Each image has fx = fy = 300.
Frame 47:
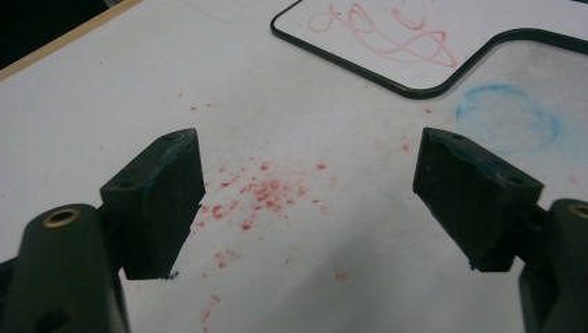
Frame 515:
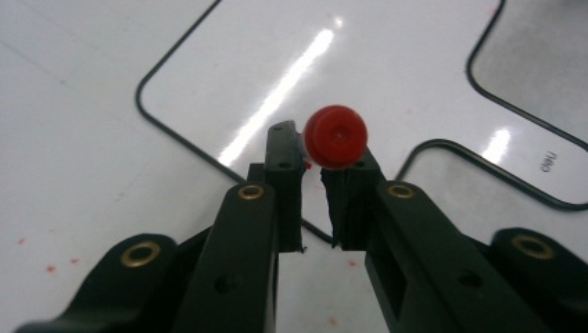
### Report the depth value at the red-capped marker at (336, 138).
8.1 cm

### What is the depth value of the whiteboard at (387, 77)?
18.0 cm

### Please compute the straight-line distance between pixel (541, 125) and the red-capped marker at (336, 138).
15.6 cm

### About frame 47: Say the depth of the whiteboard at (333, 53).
21.4 cm

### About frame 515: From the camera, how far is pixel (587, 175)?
16.0 cm

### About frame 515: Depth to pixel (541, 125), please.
16.9 cm

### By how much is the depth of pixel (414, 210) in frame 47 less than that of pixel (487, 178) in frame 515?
2.5 cm

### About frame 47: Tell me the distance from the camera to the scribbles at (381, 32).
21.5 cm

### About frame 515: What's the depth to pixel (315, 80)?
18.1 cm

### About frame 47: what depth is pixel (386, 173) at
15.3 cm

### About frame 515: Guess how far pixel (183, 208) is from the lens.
16.3 cm

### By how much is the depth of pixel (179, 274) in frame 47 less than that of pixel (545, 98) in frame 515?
3.1 cm

